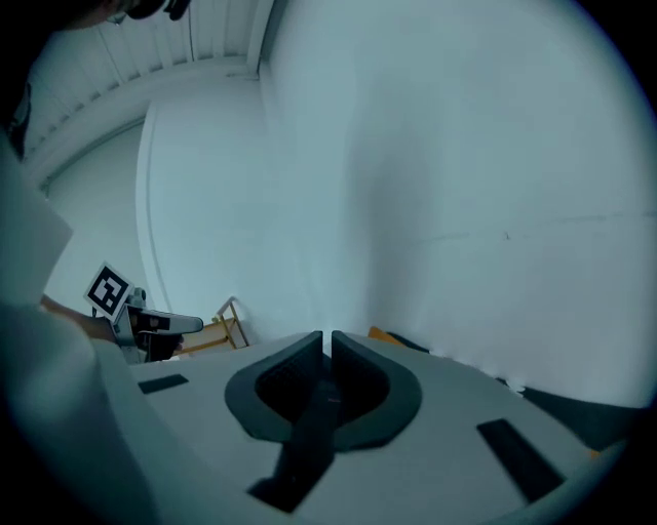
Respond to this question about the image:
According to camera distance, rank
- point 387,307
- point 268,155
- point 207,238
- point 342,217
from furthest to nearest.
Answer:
point 268,155 > point 207,238 > point 342,217 > point 387,307

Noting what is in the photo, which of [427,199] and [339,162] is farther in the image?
[339,162]

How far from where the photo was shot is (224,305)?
0.682 m

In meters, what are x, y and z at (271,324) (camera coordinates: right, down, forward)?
(-0.384, 0.414, 0.932)

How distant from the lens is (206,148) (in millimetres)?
692

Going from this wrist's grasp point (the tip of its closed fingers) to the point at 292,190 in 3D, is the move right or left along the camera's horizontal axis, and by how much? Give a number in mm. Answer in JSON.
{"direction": "left", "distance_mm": 212}

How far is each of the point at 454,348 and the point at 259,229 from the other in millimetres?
1014

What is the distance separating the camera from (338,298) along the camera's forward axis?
71.5cm

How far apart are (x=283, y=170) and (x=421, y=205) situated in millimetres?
848

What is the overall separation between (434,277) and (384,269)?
14.8 cm

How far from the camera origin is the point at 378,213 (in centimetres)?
39.0

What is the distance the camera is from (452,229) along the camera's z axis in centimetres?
23.5

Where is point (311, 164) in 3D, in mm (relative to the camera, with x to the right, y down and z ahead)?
(-81, -412, 598)

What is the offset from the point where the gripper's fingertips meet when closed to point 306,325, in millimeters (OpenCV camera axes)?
(-162, 400, 927)

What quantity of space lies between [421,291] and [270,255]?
0.834 metres

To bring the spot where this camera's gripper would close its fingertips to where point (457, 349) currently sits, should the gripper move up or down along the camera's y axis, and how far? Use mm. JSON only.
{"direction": "down", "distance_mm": 142}

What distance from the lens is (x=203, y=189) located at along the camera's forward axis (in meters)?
0.718

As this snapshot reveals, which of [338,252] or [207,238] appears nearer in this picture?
[338,252]

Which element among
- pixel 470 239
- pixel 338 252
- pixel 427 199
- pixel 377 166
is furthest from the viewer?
pixel 338 252

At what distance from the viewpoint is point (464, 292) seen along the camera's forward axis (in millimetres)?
236

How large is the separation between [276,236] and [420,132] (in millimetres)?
874

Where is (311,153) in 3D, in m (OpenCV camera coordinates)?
(-0.080, -0.452, 0.572)

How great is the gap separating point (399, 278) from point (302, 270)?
0.724 metres

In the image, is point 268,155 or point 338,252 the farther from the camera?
point 268,155

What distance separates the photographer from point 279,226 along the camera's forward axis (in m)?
0.932

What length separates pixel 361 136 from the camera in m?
0.349

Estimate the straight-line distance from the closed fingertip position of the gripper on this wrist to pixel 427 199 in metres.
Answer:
0.306
